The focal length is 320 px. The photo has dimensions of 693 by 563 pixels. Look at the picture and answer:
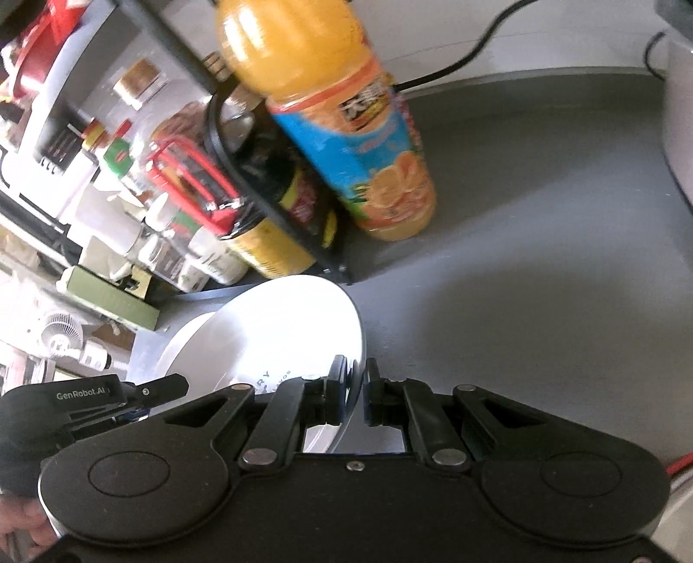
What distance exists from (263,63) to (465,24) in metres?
0.229

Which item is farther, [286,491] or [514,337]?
[514,337]

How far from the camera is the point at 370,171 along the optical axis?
21.4cm

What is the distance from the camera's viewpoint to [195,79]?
0.492 feet

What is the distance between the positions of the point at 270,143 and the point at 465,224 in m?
0.178

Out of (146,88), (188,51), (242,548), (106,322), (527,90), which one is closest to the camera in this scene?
(242,548)

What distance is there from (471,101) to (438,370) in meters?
0.284

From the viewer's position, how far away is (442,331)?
24.3 centimetres

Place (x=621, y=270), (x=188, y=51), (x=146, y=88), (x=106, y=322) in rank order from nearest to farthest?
(x=188, y=51), (x=146, y=88), (x=621, y=270), (x=106, y=322)

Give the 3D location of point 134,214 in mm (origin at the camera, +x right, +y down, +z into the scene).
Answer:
(-282, -91, 334)

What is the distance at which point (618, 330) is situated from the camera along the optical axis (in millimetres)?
176

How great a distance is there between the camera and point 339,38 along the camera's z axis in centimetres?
13.8

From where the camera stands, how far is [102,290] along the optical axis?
13.80 inches

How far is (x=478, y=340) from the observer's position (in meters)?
0.226

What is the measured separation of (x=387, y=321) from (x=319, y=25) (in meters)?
0.222

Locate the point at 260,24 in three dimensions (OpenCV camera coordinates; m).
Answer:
(-0.049, -0.135, 0.121)

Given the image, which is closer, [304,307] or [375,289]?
[304,307]

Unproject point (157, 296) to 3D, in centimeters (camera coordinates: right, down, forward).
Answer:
(-31.5, 1.7, 44.4)

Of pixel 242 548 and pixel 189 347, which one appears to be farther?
pixel 189 347

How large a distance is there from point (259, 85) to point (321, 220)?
0.442 ft

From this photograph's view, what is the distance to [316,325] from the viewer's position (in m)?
0.178

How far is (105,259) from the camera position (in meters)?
0.401

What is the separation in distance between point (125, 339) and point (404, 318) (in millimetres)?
1334
